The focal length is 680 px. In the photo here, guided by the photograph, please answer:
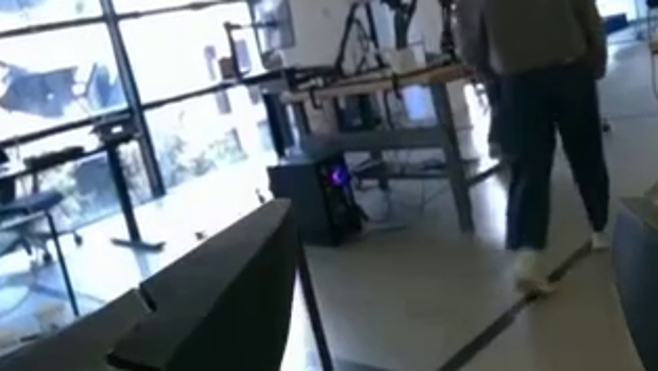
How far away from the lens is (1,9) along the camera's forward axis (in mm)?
5152

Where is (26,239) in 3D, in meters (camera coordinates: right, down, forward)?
(-2.036, 0.356, 4.953)

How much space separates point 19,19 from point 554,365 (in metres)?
4.623

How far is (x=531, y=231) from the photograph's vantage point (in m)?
2.871

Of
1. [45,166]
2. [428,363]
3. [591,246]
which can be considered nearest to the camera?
[428,363]

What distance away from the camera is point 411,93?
12.541 feet

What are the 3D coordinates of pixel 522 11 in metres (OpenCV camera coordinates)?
(0.736, -0.659, 2.507)

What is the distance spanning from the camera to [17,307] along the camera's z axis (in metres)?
4.112

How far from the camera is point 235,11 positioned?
5.713m

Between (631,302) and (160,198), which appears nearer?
(631,302)

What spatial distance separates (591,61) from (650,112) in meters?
2.480

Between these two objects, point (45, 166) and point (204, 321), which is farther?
point (45, 166)

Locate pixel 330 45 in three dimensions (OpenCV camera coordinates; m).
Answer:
(0.014, -1.040, 5.055)

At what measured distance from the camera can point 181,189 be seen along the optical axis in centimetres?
551.3

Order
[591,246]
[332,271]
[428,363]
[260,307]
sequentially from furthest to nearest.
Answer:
[332,271] > [591,246] > [428,363] > [260,307]

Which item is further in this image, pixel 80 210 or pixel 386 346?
pixel 80 210

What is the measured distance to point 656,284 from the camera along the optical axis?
0.089 metres

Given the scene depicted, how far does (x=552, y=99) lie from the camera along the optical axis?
8.581 ft

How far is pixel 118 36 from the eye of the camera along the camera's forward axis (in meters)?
5.451

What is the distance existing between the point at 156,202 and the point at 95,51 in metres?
1.261

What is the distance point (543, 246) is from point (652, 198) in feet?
2.442

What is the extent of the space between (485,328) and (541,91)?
3.035ft

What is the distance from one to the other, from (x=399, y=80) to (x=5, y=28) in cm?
323.3
